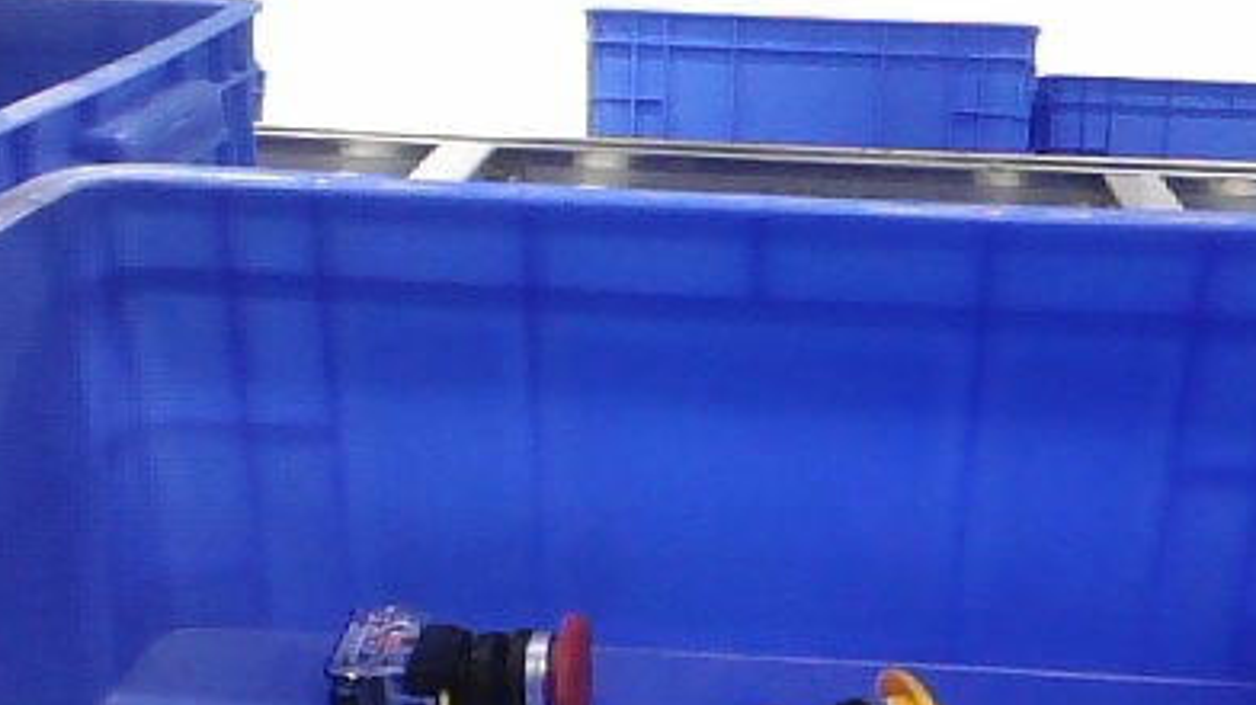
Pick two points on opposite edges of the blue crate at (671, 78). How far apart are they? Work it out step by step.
Physical size ≈ 42.0 cm
Edges: (592, 73), (1033, 89)
Apparent size = √((1033 − 592)² + (89 − 73)²) = 441 px
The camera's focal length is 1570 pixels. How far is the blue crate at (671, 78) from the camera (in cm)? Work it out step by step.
Distance = focal length × physical size ÷ apparent size = 1570 × 42.0 ÷ 441 = 149.5 cm
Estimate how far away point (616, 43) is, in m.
1.499
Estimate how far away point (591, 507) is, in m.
0.516
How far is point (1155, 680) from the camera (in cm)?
53.0
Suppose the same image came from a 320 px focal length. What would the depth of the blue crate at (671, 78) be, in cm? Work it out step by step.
Distance = focal length × physical size ÷ apparent size = 320 × 42.0 ÷ 441 = 30.5 cm
